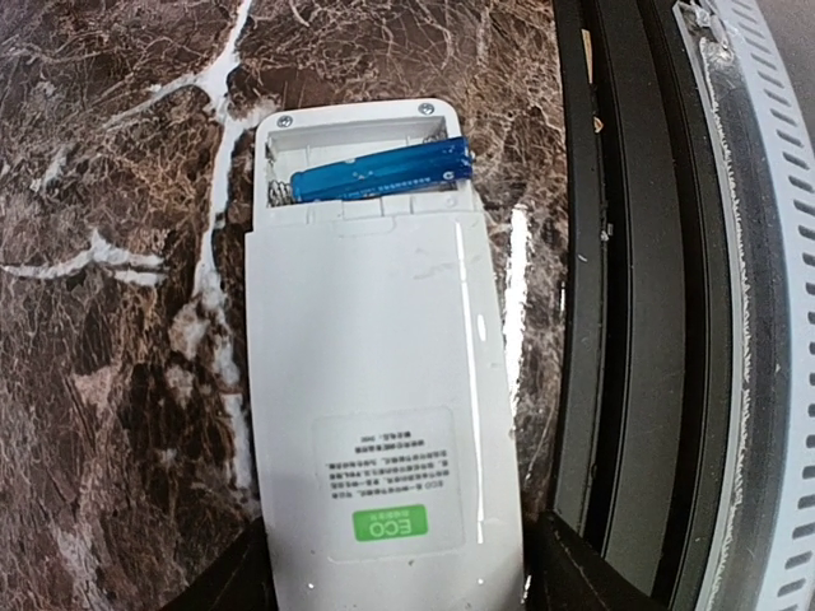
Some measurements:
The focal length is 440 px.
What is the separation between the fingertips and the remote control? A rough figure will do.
It's 4 cm.

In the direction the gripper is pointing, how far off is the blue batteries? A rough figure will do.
Around 4 cm to go.

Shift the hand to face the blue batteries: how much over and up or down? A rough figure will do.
Move the gripper 1 cm left and 8 cm up.

